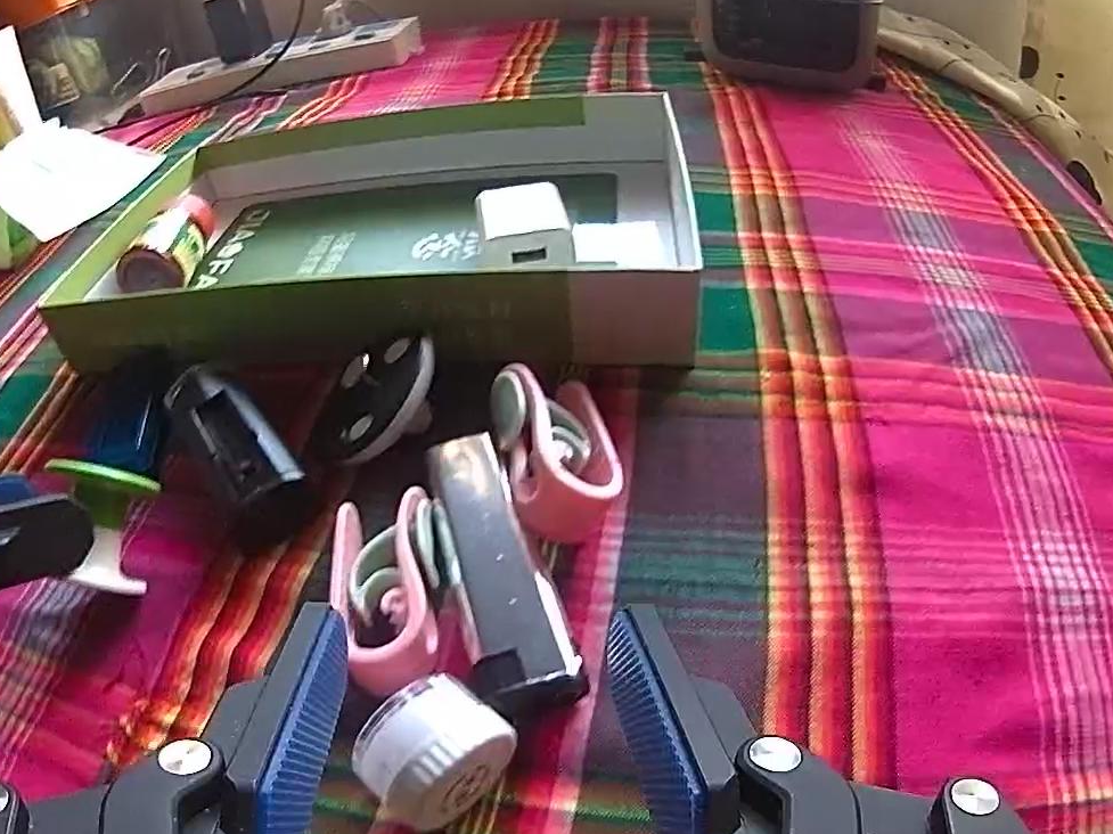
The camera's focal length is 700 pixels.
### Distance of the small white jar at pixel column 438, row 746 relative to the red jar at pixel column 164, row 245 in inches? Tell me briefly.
9.2 inches or so.

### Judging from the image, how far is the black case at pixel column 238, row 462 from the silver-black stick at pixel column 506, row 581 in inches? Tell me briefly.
roughly 3.1 inches

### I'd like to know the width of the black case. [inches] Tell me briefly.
0.9 inches or so.

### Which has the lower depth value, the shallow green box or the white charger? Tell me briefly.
Closer: the shallow green box

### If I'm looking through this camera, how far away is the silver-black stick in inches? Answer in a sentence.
The silver-black stick sits about 6.1 inches away.

